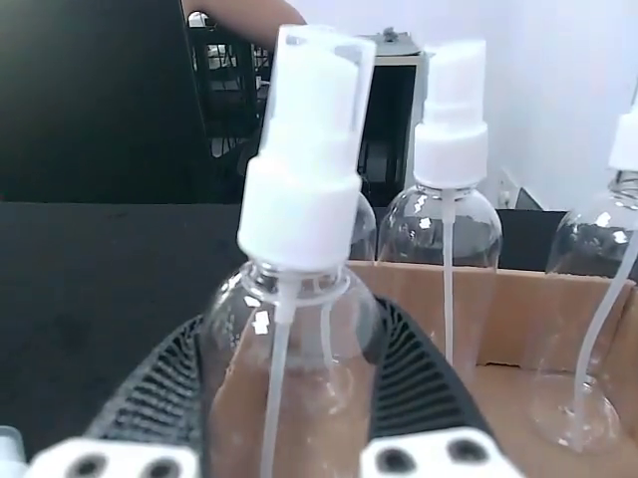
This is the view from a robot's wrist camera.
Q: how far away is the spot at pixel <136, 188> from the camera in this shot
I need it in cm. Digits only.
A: 60.5
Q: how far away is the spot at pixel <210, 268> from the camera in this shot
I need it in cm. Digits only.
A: 25.5
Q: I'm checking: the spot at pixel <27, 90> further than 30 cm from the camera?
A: Yes.
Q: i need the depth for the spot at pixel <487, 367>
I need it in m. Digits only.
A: 0.196
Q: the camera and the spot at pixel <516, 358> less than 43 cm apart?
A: Yes.
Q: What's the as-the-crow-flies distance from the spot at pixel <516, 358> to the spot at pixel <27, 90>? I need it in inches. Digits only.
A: 23.1
